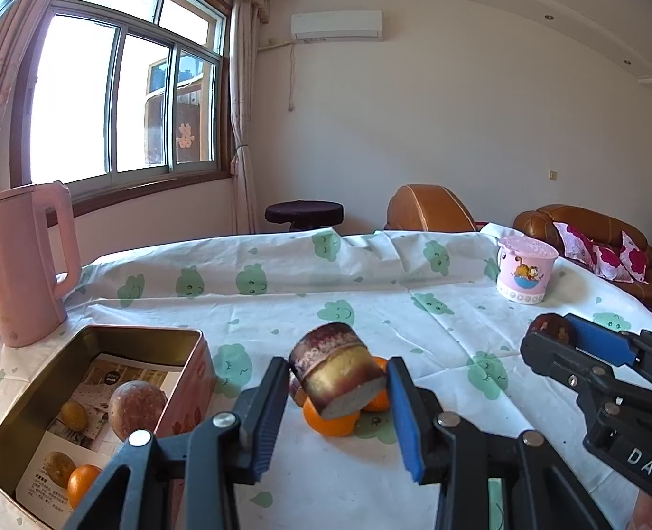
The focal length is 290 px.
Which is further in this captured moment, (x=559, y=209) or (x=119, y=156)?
(x=559, y=209)

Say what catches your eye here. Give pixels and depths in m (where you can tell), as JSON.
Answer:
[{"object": "round brownish fruit", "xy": [137, 408], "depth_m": 0.140}, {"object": "open tin box", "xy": [188, 383], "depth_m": 0.174}, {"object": "pink lidded cup", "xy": [527, 269], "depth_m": 0.347}, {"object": "small yellowish fruit", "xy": [73, 415]}, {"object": "tablecloth", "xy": [393, 479], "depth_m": 0.141}, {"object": "pink kettle", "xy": [24, 269]}]

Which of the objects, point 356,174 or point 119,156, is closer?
point 119,156

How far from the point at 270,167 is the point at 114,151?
1.528 m

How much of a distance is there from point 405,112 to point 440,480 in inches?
103.54

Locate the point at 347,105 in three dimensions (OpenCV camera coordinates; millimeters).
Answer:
(173, -1390, 2250)

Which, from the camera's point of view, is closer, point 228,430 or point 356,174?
point 228,430

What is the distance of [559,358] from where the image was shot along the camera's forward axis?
0.096m

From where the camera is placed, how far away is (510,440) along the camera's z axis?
0.062m

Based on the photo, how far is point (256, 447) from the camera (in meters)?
0.067

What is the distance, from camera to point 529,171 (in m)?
2.142

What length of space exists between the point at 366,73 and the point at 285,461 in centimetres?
270.1

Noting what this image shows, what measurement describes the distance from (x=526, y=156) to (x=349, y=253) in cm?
268.0

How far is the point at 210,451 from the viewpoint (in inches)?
2.34

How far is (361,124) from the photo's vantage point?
2.292 m

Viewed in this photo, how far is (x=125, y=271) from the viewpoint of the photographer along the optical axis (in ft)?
1.217

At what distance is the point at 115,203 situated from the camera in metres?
1.119

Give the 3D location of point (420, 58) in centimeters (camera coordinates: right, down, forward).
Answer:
(80.3, -186.0, 199.6)
